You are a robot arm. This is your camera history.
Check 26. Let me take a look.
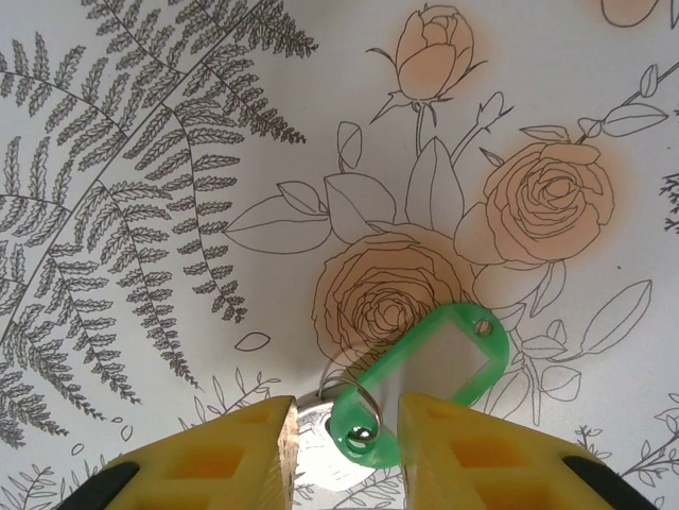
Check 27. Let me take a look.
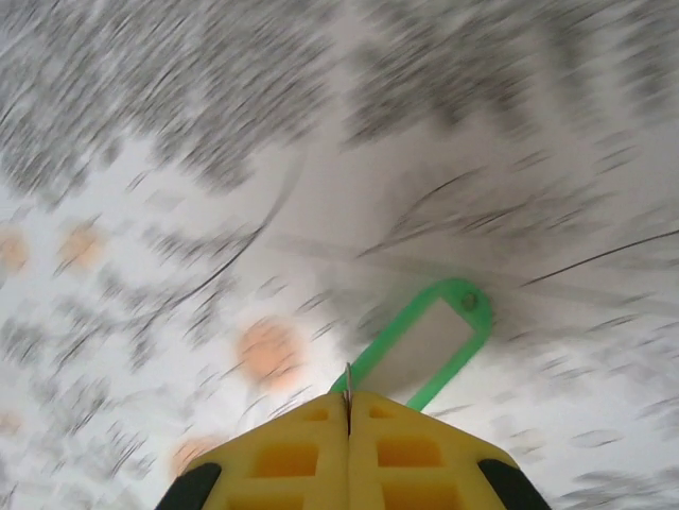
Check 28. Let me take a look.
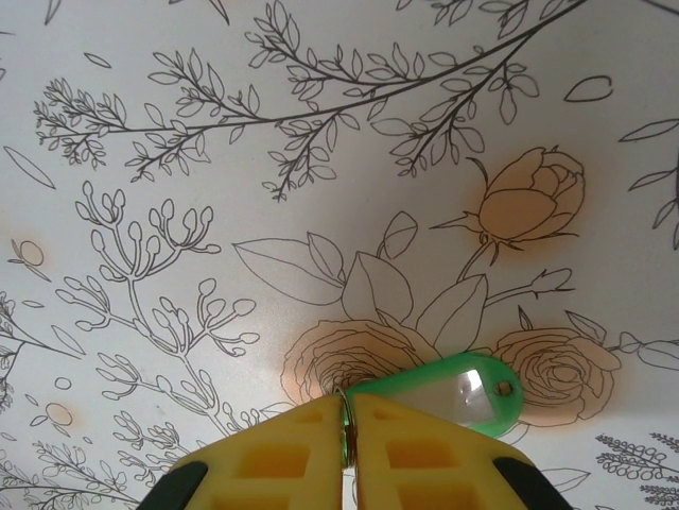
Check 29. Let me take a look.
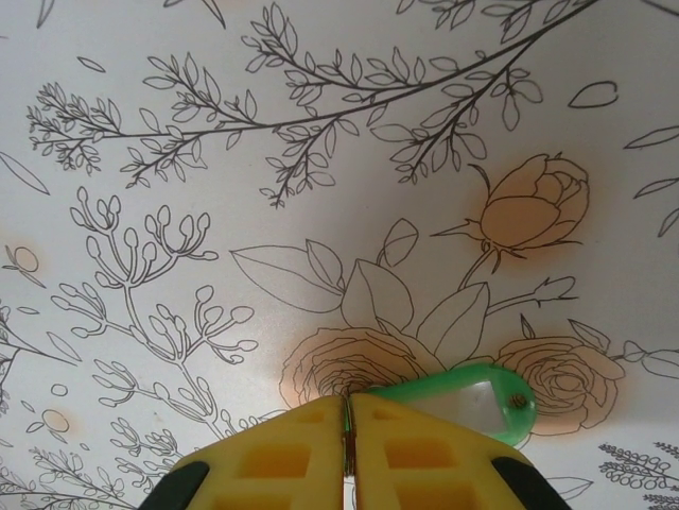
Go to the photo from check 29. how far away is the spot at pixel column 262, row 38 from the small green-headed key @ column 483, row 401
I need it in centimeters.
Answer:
8 centimetres
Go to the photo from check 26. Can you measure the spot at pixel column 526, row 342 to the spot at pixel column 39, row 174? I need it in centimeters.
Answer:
13 centimetres
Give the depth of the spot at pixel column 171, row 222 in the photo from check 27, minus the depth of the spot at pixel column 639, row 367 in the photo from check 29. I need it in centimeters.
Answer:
4 centimetres
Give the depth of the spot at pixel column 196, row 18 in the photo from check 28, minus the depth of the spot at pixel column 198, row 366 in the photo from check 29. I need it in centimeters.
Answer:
-3 centimetres
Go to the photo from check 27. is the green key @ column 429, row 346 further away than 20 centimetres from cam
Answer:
No
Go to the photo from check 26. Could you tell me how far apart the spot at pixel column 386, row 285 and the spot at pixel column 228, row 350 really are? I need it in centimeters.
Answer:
4 centimetres
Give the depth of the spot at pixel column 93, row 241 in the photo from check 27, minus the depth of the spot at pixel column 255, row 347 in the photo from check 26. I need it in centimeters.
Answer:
2 centimetres
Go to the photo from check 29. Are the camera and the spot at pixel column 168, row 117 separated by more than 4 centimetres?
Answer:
Yes
